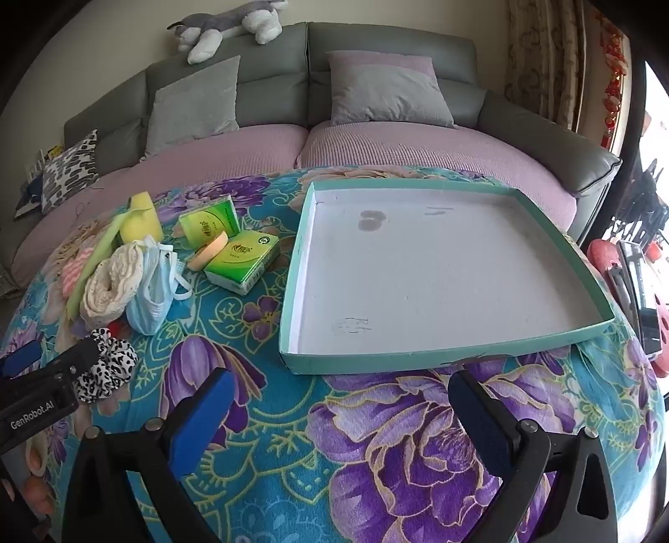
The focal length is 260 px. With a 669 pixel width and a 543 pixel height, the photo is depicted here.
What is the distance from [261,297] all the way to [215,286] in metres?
0.05

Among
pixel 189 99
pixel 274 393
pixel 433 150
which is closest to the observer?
pixel 274 393

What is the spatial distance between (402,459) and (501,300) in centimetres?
15.6

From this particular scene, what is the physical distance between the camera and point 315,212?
0.967 feet

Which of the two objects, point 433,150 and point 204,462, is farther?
point 433,150

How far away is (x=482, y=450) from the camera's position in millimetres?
67

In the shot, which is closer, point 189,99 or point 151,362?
point 151,362

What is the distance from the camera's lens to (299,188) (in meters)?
0.34

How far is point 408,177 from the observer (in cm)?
36.6

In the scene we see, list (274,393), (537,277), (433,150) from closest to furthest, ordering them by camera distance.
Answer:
(274,393), (537,277), (433,150)

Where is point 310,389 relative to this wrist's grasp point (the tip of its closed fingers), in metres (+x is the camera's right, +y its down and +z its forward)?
(-0.020, 0.026, 0.033)

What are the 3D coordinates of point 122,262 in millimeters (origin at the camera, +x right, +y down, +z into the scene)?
(-184, -28, 160)

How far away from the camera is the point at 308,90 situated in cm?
75.7

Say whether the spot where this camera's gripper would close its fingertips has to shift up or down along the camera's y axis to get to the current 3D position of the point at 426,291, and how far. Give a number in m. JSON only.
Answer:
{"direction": "up", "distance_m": 0.039}

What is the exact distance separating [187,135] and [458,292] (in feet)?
3.05

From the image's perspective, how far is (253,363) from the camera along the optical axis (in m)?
0.18

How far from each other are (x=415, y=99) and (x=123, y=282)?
2.859 ft

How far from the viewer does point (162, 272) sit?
189 mm

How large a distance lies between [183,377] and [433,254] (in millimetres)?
246

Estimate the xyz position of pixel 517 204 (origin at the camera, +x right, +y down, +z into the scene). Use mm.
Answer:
(250, -128, 282)

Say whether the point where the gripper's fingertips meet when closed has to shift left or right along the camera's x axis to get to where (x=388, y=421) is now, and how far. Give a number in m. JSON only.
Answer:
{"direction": "right", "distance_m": 0.030}

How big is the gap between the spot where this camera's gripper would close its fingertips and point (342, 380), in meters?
0.04

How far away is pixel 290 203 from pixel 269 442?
28.0cm

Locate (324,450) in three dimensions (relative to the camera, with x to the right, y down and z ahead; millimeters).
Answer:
(-9, 94, 134)

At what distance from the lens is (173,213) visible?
1.081 ft

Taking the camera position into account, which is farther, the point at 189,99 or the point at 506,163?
the point at 189,99

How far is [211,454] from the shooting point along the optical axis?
0.421ft
